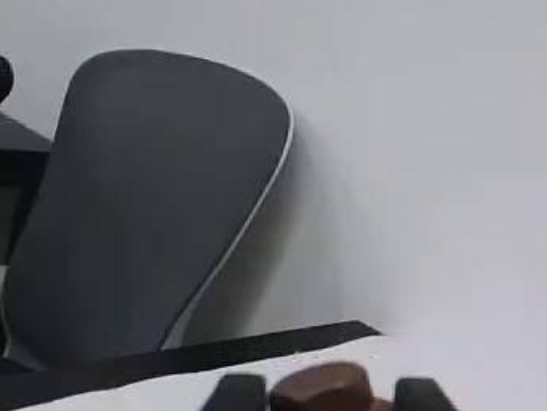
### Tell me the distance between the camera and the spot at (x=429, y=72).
Around 92.6 cm.

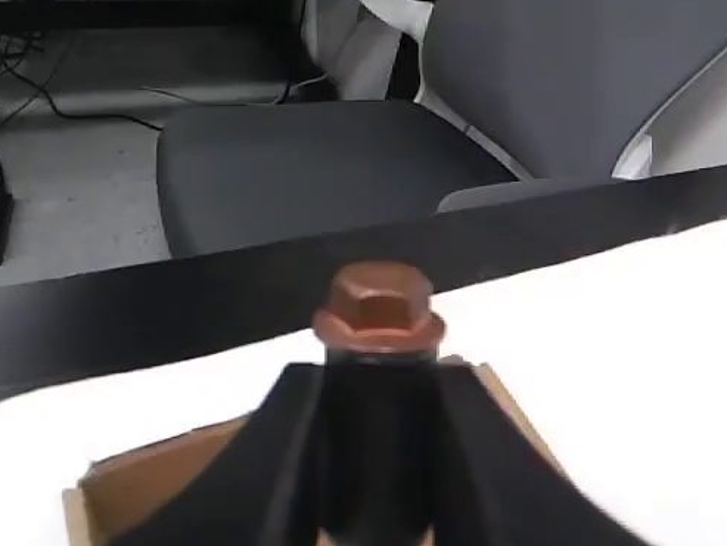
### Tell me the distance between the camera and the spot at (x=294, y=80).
Around 184.3 cm.

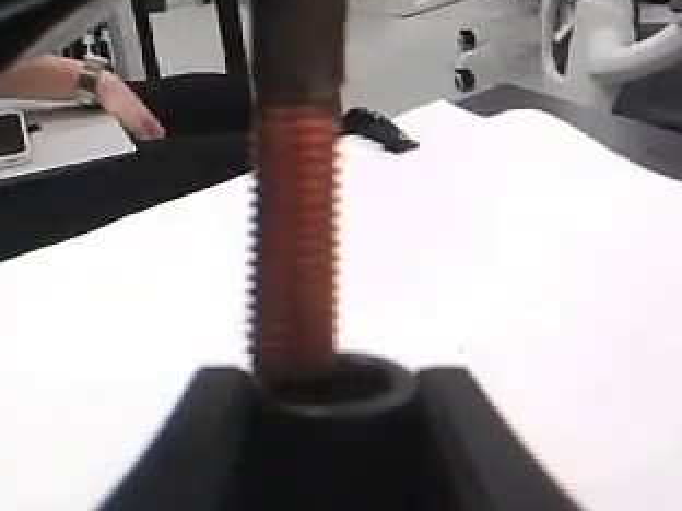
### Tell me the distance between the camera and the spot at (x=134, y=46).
Around 191.1 cm.

